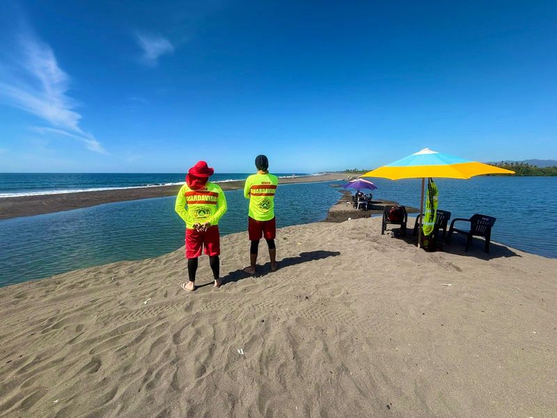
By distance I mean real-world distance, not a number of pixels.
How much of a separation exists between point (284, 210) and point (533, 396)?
1524cm

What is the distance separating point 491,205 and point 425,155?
15.9m

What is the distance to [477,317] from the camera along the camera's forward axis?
3.52 m

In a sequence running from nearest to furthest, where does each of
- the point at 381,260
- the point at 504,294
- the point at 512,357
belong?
the point at 512,357 < the point at 504,294 < the point at 381,260

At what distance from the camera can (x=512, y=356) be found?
2.79 meters

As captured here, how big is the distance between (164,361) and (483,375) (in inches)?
136

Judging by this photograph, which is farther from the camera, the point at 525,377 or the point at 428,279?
the point at 428,279

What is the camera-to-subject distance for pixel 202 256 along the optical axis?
642cm

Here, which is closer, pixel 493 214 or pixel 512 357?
pixel 512 357

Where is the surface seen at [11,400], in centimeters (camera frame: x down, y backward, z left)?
(187, -240, 261)

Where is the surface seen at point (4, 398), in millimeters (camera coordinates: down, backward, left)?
(1872, -2430, 2713)

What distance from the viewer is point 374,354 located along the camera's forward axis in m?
2.87

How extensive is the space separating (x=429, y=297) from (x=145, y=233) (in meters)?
10.2

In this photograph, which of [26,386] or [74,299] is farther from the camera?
[74,299]

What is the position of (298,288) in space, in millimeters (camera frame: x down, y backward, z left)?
(1469, -4562, -369)

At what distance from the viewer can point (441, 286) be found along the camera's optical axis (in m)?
4.46

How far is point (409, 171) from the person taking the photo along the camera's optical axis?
5852 millimetres

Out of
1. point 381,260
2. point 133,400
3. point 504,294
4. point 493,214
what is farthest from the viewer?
point 493,214

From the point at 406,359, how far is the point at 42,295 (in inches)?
250

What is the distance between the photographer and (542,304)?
3.79 meters

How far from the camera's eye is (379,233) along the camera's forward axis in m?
8.71

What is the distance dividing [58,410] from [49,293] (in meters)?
3.59

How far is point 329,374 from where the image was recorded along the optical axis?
2617 millimetres
